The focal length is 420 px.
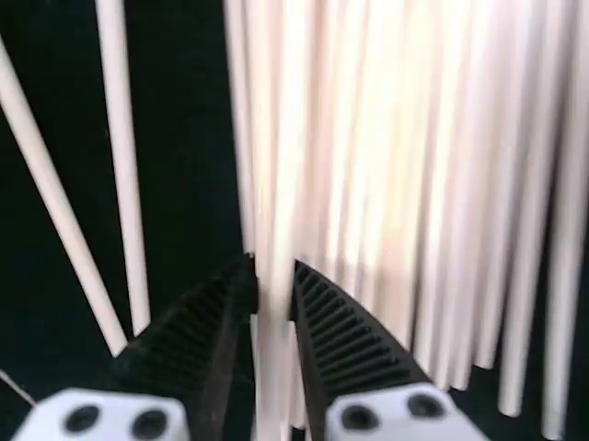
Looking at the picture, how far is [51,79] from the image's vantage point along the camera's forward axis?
0.362ft

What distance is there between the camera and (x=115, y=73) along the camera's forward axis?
0.109 m

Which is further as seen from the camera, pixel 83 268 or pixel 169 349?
pixel 83 268

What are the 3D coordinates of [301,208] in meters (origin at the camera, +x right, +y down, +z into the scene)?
(0.004, -0.002, 0.121)

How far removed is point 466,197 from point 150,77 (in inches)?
3.59

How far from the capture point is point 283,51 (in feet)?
0.336

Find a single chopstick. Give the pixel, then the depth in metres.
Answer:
[274,354], 0.135 metres

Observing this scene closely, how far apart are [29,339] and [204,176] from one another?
0.092m

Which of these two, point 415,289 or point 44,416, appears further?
point 415,289

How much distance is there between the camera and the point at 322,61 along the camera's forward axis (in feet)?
0.344

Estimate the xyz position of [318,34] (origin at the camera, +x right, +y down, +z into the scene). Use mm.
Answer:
(7, -44, 102)

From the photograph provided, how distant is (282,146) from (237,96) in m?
0.017

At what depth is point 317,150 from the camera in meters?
0.114

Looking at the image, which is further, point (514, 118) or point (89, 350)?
point (89, 350)

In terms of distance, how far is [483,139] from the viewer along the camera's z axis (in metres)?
0.111

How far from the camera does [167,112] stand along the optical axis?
0.370ft

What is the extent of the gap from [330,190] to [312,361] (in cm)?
4.8

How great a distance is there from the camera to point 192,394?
8.3 cm
